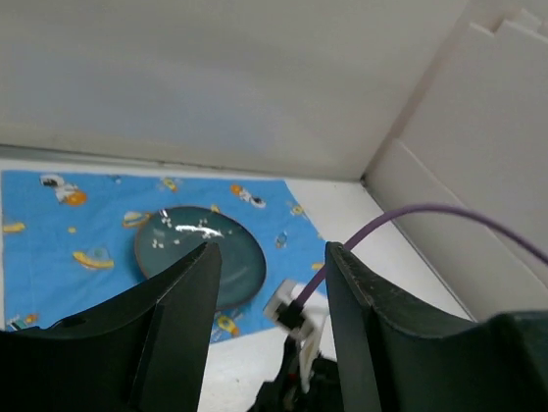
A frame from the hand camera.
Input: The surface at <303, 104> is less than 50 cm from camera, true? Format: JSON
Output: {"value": false}
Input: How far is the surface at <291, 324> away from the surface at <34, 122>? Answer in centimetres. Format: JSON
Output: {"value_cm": 59.4}
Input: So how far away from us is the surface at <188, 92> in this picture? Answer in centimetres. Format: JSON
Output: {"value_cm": 72.9}
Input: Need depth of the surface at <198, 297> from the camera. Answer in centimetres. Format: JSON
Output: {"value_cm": 11.5}
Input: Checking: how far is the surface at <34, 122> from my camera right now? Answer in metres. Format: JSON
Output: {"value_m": 0.649}
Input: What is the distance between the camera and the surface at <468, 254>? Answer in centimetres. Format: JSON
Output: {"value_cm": 88.2}
